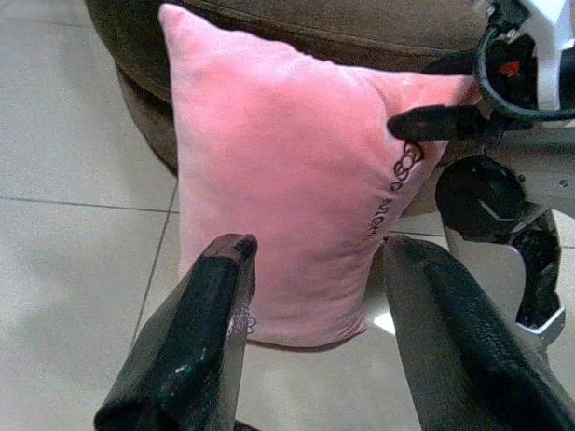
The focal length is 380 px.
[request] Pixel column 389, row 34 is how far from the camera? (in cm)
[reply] 34.6 cm.
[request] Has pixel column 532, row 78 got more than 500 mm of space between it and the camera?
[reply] nope
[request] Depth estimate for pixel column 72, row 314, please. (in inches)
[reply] Its depth is about 20.5 in.
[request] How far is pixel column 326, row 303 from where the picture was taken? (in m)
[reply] The camera is 0.458 m from pixel column 326, row 303.
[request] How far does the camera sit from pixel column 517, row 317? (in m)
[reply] The depth is 0.411 m.
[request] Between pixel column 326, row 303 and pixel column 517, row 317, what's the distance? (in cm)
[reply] Somewhere around 20.9 cm.
